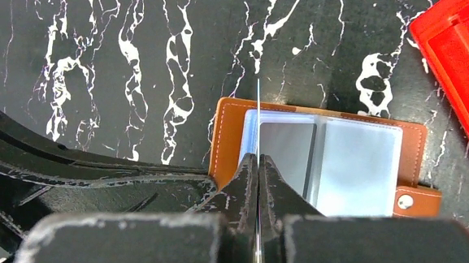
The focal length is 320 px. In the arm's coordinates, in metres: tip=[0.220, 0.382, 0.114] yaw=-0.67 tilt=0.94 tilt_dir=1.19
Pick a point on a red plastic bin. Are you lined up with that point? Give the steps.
Red plastic bin: pixel (456, 35)
Where the gripper would land if lowered straight down: (309, 150)
Error right in the picture ≈ 0.092 m
Error up in the picture ≈ 0.067 m
Picture right, in the arm's axes = (cos(yaw), sin(yaw)) = (cos(-0.67), sin(-0.67)) = (0.784, -0.621)
Picture up, in the arm's axes = (-sin(yaw), cos(yaw)) = (0.621, 0.784)
Move = error right × picture right + error up × picture up = 0.092 × (0.784, -0.621) + 0.067 × (0.621, 0.784) = (0.114, -0.005) m
New position = tip + move = (0.220, 0.382) + (0.114, -0.005) = (0.334, 0.377) m
Length of the move = √(0.114² + (-0.005)²) = 0.114 m
Lined up (within 0.02 m)? 0.114 ≥ 0.02, so no
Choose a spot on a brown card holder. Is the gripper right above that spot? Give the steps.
Brown card holder: pixel (232, 109)
Where the gripper would land if lowered straight down: (309, 150)
Error right in the picture ≈ -0.027 m
Error up in the picture ≈ 0.029 m
Picture right, in the arm's axes = (cos(yaw), sin(yaw)) = (cos(-0.67), sin(-0.67)) = (0.784, -0.621)
Picture up, in the arm's axes = (-sin(yaw), cos(yaw)) = (0.621, 0.784)
Move = error right × picture right + error up × picture up = -0.027 × (0.784, -0.621) + 0.029 × (0.621, 0.784) = (-0.003, 0.040) m
New position = tip + move = (0.220, 0.382) + (-0.003, 0.040) = (0.217, 0.422) m
Length of the move = √((-0.003)² + 0.040²) = 0.040 m
Lined up (within 0.02 m)? 0.040 ≥ 0.02, so no
